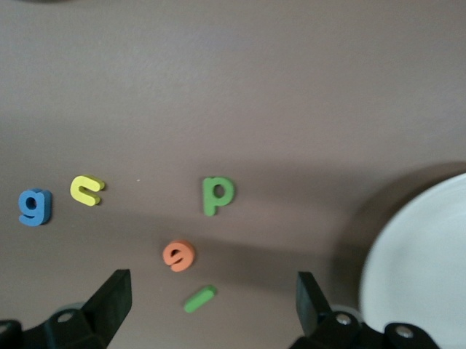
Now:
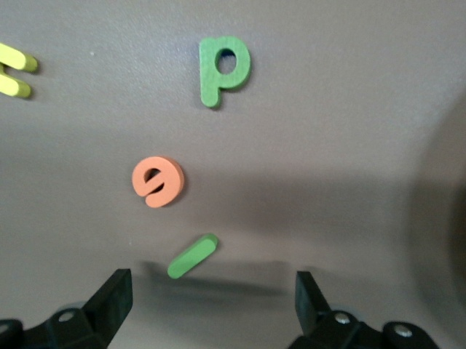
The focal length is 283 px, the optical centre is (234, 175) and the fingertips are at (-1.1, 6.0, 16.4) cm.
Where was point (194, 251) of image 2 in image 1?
[201, 296]
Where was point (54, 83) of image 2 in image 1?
[114, 196]
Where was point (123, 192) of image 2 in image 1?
[156, 262]
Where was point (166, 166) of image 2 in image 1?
[184, 248]
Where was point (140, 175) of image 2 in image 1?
[168, 253]
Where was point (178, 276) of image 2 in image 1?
[190, 311]
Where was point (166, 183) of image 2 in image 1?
[183, 258]
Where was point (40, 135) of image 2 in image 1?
[105, 225]
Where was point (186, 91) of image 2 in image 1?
[195, 206]
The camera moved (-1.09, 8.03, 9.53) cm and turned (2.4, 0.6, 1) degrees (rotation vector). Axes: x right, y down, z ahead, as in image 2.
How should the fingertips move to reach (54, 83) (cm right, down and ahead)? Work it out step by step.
Match in image 1: (114, 196)
Lens distortion: small
With the camera's turn undone = (114, 196) rotated by (-2.4, -0.6, -1) degrees = (110, 210)
Parallax in y = 210 - 83 = 127 px
Pixels from centre = 210 - 175 = 35 px
Depth = (focal length * move down - pixels from centre * move ahead) / parallax = (283 * 8.03 - 35 * 9.53) / 127 = (2272.49 - 333.55) / 127 = 1938.94 / 127 = 15.3 cm
Right of the camera: about -9.9 cm
Down from the camera: about -5.0 cm
Offset = (right, down, depth) - fingertips = (-9.9, -5.0, 15.3) - (-1.1, 6.0, 16.4) = (-8.8, -11.0, -1.1) cm
Between the fingers? no
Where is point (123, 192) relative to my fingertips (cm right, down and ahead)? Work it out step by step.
Match in image 1: (156, 262)
Lens distortion: small
With the camera's turn undone = (156, 262) rotated by (-2.4, -0.6, -1) degrees = (153, 277)
Parallax in y = 277 - 192 = 85 px
Pixels from centre = 277 - 175 = 102 px
Depth = (focal length * move down - pixels from centre * move ahead) / parallax = (283 * 8.03 - 102 * 9.53) / 85 = (2272.49 - 972.06) / 85 = 1300.43 / 85 = 15.3 cm
Right of the camera = (x - centre x) * depth / focal length = (123 - 234) * 15.3 / 283 = -6.0 cm
Down from the camera = (y - centre y) * depth / focal length = (192 - 175) * 15.3 / 283 = 0.9 cm
Offset = (right, down, depth) - fingertips = (-6.0, 0.9, 15.3) - (-1.1, 6.0, 16.4) = (-4.9, -5.1, -1.1) cm
Between the fingers? no
